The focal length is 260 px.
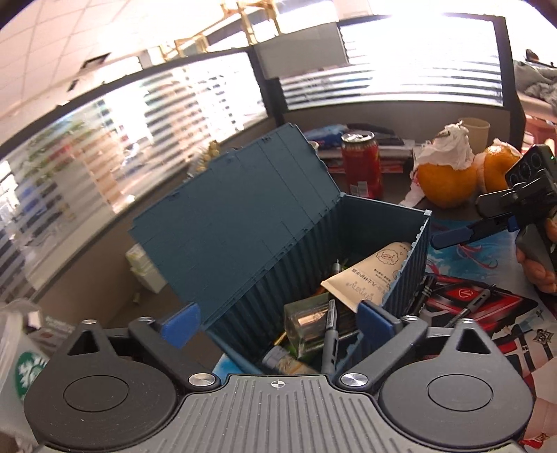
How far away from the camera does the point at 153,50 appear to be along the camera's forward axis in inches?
135.83

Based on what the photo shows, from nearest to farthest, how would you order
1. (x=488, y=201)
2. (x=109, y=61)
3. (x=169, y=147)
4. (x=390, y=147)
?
(x=488, y=201), (x=169, y=147), (x=390, y=147), (x=109, y=61)

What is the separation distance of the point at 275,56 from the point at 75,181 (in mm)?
567

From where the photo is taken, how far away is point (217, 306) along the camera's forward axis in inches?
7.99

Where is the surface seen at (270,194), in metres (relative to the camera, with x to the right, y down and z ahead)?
(-0.009, -0.044, 0.245)

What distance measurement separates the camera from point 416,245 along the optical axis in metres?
0.205

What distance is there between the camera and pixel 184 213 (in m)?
0.199

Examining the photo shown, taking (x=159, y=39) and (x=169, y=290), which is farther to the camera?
(x=159, y=39)

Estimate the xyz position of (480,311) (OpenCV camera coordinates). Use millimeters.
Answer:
(223, 79, 216)

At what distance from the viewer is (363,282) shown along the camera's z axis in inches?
8.64

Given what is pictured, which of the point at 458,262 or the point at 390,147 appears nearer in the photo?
the point at 458,262

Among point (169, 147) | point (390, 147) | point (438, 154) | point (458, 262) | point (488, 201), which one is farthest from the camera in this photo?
point (390, 147)

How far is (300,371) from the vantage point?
211 mm

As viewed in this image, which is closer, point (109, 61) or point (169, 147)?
point (169, 147)

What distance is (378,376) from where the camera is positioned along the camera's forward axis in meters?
0.059

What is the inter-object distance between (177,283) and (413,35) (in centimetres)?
63.8

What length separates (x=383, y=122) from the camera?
55.7 centimetres

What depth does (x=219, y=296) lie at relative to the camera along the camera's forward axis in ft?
0.672

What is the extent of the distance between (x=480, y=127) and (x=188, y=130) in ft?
1.996

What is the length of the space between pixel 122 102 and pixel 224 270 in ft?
1.238

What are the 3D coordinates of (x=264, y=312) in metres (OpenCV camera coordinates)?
(-0.015, 0.070, 0.242)

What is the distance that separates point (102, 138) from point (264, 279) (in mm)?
363

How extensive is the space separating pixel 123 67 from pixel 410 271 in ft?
17.156
